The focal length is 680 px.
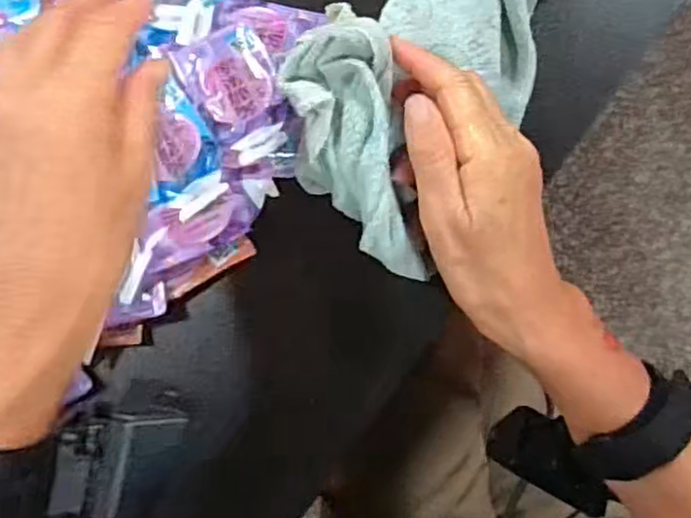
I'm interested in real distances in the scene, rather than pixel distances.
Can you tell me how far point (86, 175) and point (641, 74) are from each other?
3.360ft

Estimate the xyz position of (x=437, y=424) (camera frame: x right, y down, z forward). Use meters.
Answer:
(0.069, 0.119, 0.505)

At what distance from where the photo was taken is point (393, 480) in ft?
1.626

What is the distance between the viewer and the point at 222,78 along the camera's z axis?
38.4 cm

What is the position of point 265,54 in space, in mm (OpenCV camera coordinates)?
(-43, -114, 382)

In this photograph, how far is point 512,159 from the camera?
11.90 inches

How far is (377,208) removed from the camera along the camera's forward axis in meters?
0.321

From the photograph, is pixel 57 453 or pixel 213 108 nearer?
pixel 57 453

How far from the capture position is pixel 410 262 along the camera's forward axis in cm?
32.9

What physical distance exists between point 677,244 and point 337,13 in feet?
2.790

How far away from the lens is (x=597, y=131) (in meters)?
1.039

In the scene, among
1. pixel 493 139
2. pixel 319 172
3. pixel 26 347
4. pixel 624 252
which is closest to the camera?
pixel 26 347

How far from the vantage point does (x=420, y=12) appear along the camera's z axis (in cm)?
35.8

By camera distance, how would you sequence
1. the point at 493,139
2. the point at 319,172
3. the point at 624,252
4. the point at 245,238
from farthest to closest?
1. the point at 624,252
2. the point at 245,238
3. the point at 319,172
4. the point at 493,139

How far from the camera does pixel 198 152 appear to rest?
37.8cm

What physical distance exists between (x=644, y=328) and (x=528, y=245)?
31.94 inches

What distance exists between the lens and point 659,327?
1021 mm

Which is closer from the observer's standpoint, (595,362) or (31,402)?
(31,402)

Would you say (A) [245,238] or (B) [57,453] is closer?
(B) [57,453]

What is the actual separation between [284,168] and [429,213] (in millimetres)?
105

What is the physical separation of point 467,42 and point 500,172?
0.092 meters

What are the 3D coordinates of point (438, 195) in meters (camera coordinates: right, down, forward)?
(0.042, -0.029, 0.303)
